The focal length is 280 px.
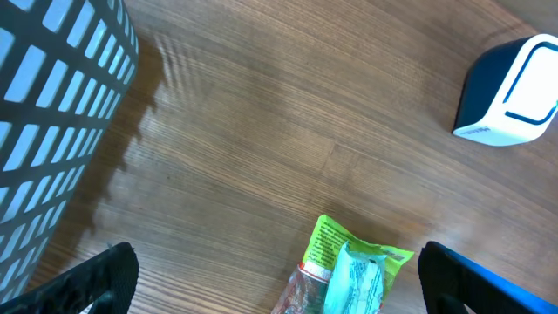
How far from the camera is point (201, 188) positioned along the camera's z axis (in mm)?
327

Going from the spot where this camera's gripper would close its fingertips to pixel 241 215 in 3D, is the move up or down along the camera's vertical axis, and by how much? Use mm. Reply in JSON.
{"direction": "down", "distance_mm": 34}

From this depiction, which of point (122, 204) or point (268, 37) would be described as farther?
point (268, 37)

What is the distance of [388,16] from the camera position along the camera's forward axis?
0.364m

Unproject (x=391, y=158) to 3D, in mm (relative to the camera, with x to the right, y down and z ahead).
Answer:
(146, 1, 372)

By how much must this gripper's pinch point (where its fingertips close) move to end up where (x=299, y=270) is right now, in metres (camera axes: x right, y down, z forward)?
(0.024, 0.101, 0.241)

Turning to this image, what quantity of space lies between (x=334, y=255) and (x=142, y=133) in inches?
10.18

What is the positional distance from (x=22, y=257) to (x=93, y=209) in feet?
0.243

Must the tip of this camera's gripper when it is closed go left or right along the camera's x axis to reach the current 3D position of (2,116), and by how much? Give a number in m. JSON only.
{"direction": "left", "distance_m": 0.132}

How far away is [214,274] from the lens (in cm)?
33.3

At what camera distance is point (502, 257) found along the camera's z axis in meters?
0.415

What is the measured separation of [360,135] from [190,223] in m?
0.234

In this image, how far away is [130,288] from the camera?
3.62 inches

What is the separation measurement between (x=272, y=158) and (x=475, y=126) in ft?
0.836

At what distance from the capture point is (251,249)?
341mm

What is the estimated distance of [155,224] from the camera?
31.9 centimetres

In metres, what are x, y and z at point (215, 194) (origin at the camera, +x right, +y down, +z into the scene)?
(-0.075, 0.042, 0.331)

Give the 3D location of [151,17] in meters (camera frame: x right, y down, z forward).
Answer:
(-0.142, -0.155, 0.309)

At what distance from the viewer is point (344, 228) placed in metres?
0.363

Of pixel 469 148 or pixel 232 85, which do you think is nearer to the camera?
pixel 232 85

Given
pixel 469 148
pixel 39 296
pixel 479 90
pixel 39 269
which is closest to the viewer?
pixel 39 296

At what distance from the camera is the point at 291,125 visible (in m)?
0.345

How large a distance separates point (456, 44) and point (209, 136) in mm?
355

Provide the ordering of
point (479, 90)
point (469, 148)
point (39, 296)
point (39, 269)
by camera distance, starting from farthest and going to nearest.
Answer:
point (469, 148) → point (479, 90) → point (39, 269) → point (39, 296)

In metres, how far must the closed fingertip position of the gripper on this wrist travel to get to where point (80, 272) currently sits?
0.056

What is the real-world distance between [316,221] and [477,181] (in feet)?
0.801
